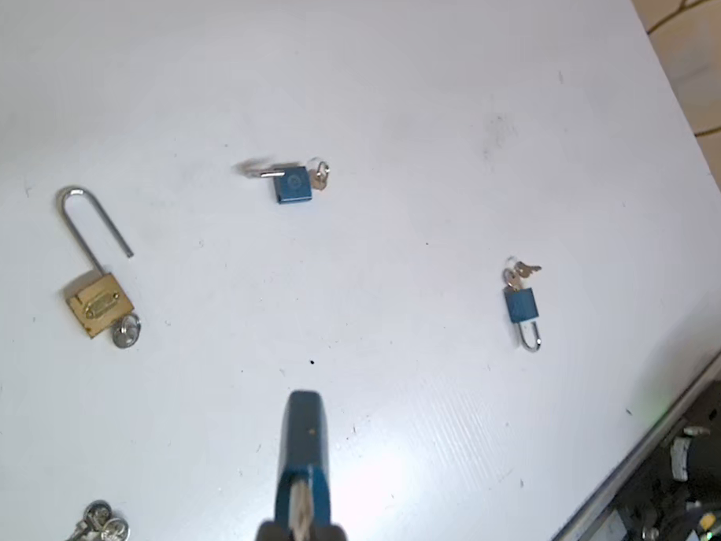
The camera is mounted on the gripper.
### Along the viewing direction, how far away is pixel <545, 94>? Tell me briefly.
541 mm or so.

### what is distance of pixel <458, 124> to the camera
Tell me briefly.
477 mm or so.

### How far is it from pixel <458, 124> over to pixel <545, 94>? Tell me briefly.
124 mm or so.

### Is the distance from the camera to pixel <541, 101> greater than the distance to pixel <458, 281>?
yes

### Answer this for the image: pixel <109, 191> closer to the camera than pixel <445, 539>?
yes

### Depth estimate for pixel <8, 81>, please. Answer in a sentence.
I'd say 302 mm.

